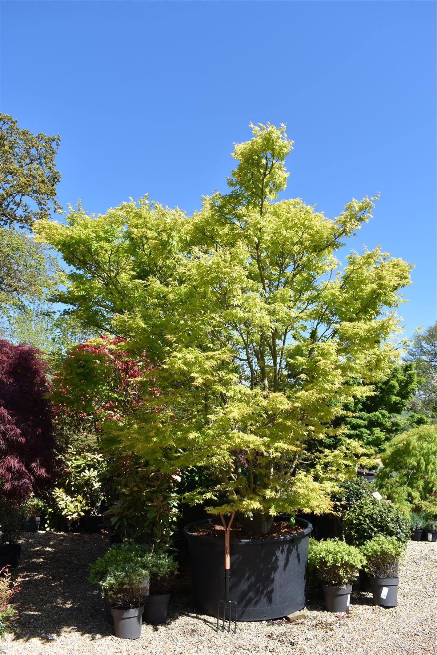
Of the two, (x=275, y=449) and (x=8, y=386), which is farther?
(x=8, y=386)

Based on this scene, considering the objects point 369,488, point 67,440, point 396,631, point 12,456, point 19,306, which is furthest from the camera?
point 19,306

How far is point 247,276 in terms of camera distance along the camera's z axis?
5.59 metres

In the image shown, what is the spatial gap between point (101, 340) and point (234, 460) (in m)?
2.47

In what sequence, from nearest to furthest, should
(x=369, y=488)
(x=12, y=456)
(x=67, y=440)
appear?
(x=12, y=456), (x=369, y=488), (x=67, y=440)

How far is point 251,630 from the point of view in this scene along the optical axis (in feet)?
14.6

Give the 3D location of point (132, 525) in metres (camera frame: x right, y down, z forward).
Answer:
(-1.12, 2.58, 5.71)

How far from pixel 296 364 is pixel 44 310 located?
5435mm

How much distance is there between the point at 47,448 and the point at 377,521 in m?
4.37

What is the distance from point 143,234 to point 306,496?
12.7 feet

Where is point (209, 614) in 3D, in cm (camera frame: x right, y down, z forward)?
(-10, 311, 477)

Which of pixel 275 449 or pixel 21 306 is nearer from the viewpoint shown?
pixel 275 449

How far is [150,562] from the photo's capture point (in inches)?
188

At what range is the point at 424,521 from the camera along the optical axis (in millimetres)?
8352

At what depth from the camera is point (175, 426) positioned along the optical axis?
14.7 feet

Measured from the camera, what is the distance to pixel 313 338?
5.34 meters

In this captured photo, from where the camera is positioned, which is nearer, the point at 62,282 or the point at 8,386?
the point at 8,386

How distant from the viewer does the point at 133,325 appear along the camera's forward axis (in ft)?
16.6

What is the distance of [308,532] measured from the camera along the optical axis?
5098mm

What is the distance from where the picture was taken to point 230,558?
184 inches

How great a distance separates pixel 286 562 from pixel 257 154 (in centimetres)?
448

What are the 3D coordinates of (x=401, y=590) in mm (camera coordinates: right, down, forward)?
(2338, 3355, 5602)

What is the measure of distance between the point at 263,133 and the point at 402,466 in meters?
7.14
